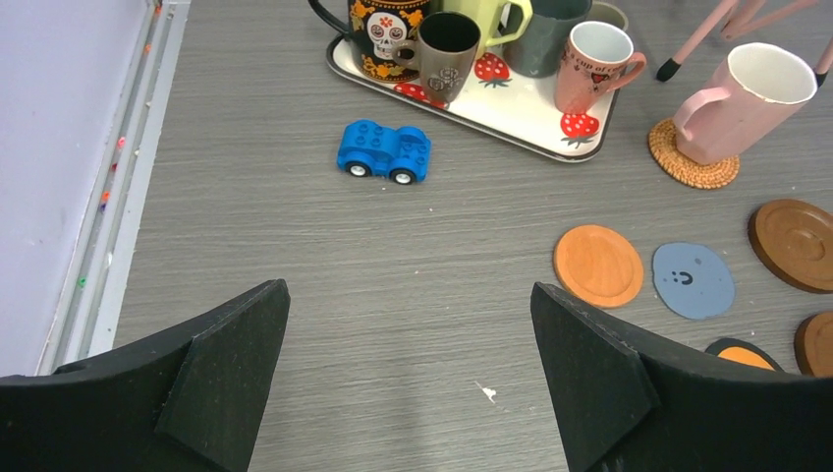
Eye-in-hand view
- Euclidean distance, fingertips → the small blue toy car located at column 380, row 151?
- 30.6 centimetres.
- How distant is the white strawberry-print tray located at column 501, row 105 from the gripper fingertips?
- 42.5 centimetres.
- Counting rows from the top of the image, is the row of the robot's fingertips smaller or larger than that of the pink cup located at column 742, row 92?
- Larger.
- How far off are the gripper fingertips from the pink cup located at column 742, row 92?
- 42.7 centimetres.
